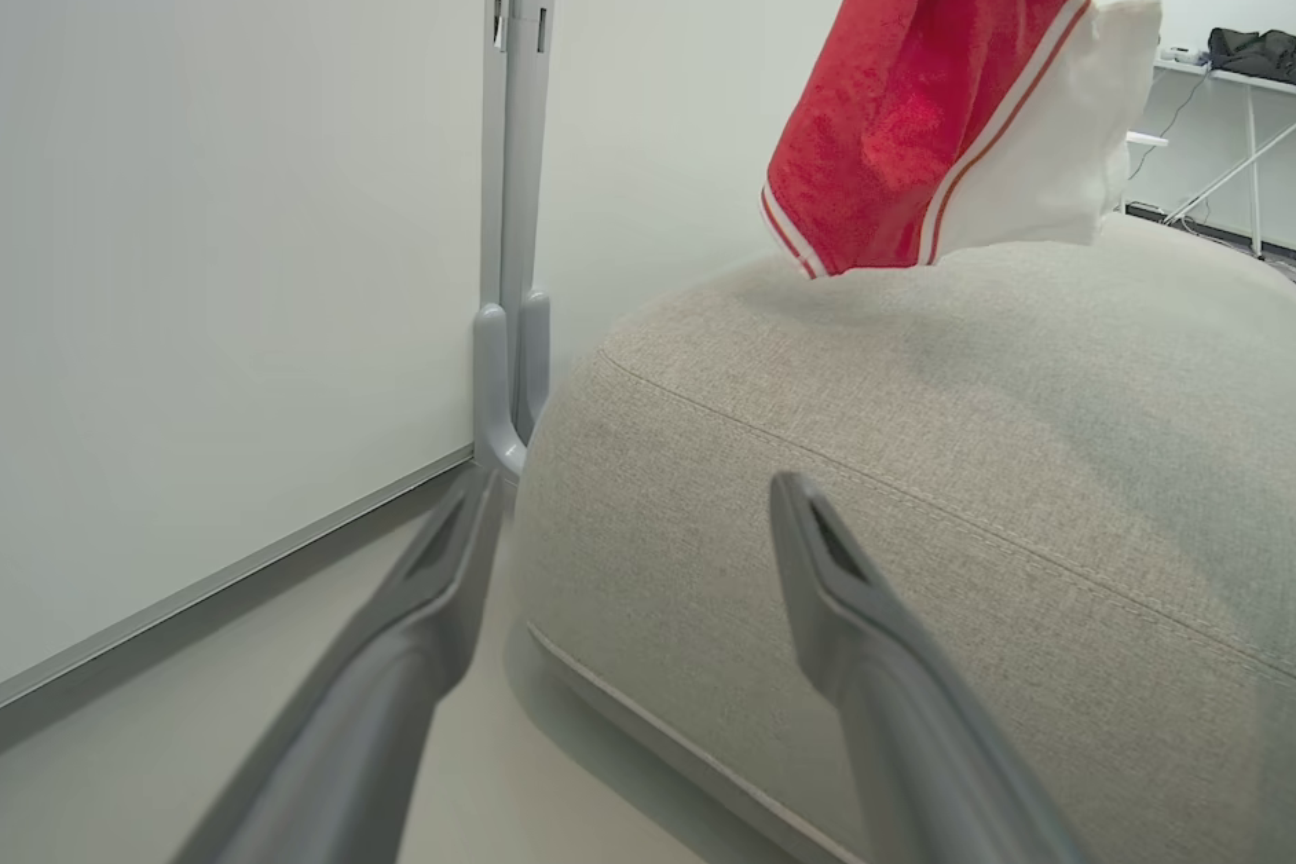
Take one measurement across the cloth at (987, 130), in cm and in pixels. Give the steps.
True span ≈ 17.5 cm
Endpoints: (784, 130), (1126, 130)
Span in pixels = 1126 - 784 = 342 px
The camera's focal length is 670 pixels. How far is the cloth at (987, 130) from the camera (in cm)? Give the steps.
Distance from the camera = focal length · true span / span in pixels = 670 · 17.5 / 342 = 34.3 cm
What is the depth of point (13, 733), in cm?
47.5
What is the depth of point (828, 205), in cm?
38.5
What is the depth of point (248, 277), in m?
0.467
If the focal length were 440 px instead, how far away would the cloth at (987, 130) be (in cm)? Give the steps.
Distance from the camera = focal length · true span / span in pixels = 440 · 17.5 / 342 = 22.5 cm
